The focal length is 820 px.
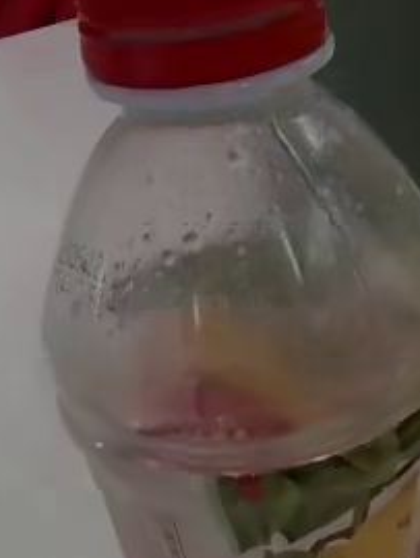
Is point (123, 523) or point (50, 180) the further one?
point (50, 180)

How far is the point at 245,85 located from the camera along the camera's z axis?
0.100 metres

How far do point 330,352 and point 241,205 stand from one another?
21mm

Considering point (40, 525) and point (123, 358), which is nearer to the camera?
point (123, 358)

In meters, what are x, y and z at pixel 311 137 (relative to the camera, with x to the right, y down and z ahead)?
(0.013, -0.018, 0.107)

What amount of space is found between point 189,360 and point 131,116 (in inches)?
1.26

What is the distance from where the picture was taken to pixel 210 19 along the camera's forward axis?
9.6 cm

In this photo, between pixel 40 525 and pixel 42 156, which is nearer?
pixel 40 525

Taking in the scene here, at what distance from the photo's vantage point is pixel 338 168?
0.352ft

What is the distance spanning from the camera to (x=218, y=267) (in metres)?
0.102

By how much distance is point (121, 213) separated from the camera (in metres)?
0.107

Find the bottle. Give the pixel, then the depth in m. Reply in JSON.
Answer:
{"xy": [276, 482], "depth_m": 0.105}

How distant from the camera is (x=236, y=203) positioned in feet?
0.336

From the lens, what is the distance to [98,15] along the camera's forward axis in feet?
0.331

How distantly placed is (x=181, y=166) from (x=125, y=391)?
0.030 meters

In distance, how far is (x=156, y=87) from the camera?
0.330ft

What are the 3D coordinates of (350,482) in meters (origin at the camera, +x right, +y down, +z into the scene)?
(0.019, 0.028, 0.107)
